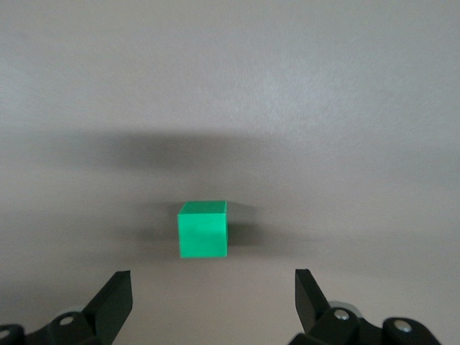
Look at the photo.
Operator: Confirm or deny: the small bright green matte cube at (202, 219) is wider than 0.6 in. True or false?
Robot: True
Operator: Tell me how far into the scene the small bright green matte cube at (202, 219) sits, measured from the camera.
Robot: 201 mm or so.
